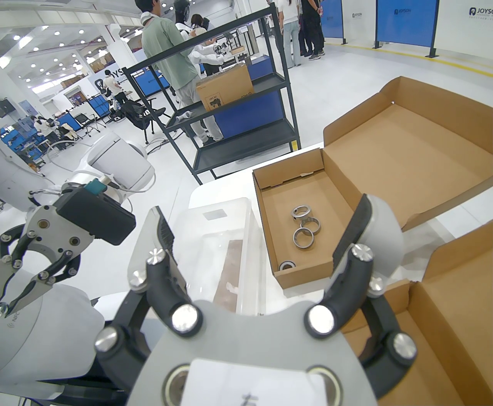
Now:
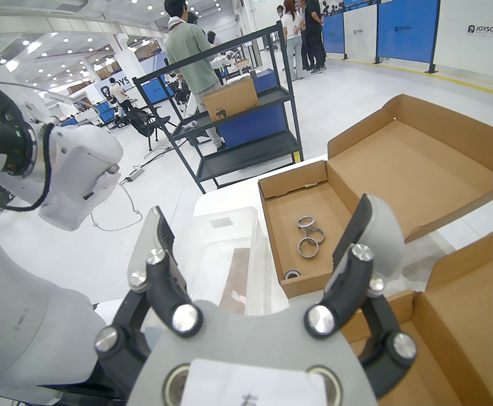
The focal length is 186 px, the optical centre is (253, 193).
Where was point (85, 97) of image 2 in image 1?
[79, 91]
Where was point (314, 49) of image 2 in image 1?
[311, 34]
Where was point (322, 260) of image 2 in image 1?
[318, 251]
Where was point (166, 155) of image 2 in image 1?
[163, 148]
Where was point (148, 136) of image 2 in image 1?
[143, 129]
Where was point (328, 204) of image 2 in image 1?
[324, 193]
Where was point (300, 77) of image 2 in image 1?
[298, 63]
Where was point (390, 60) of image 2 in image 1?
[390, 44]
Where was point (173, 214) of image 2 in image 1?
[172, 208]
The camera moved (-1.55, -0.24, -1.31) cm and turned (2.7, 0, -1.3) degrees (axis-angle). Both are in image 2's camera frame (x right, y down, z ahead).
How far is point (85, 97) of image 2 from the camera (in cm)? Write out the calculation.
Same point in image 1: (79, 91)
Lens distortion: too large to triangulate
Depth ~ 507.2 cm
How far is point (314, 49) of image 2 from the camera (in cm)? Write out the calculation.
Same point in image 1: (311, 34)
Lens distortion: too large to triangulate
Depth ~ 415.1 cm
